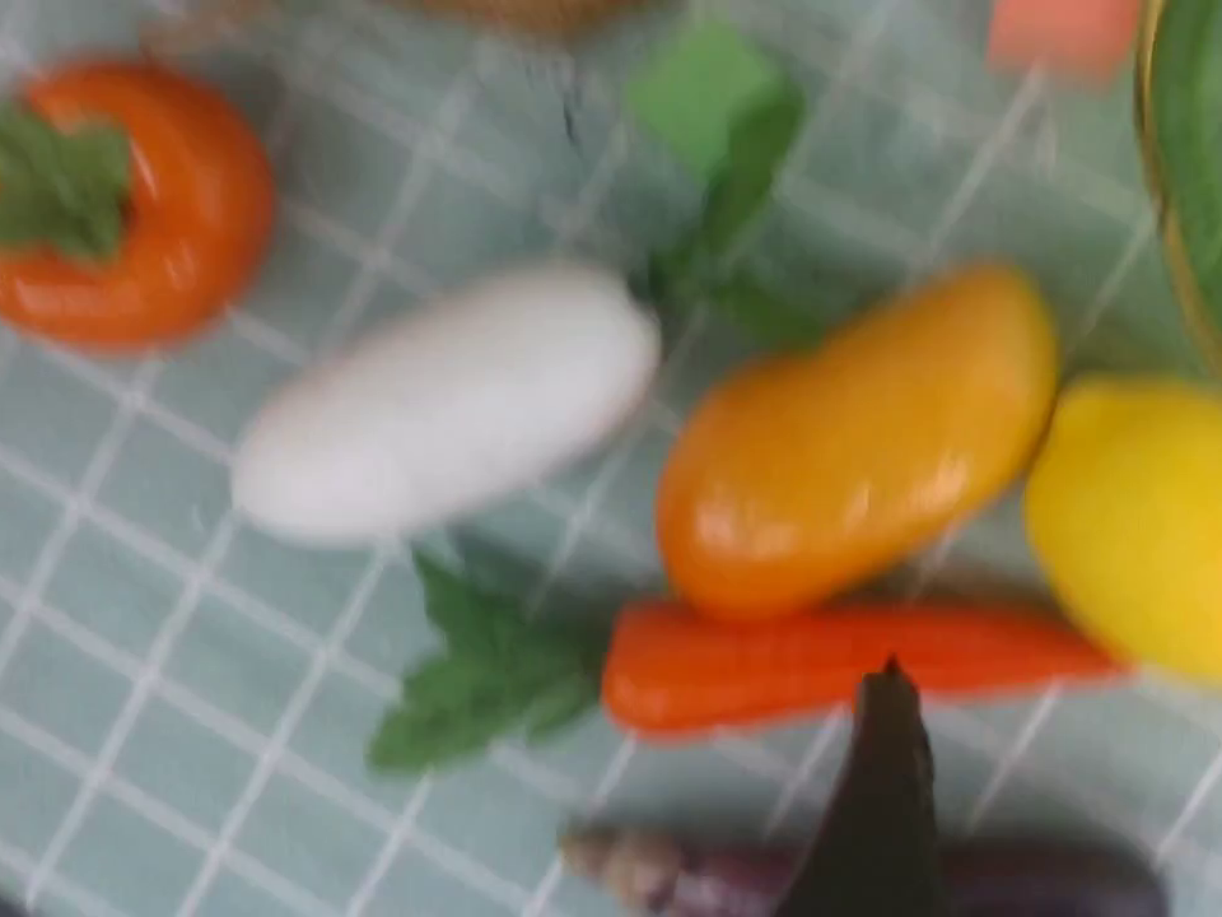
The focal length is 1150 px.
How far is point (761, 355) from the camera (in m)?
0.34
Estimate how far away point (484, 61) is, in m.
0.35
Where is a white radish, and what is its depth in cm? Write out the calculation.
Position in the image: (466, 403)
Opposite edges: (241, 512), (646, 310)
Size in the image = √((646 − 241)² + (512 − 310)²) = 453 px
Physical size ≈ 12.1 cm
Distance = focal length × physical size / size in the image = 1150 × 12.1 / 453 = 30.7 cm
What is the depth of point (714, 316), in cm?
33.9
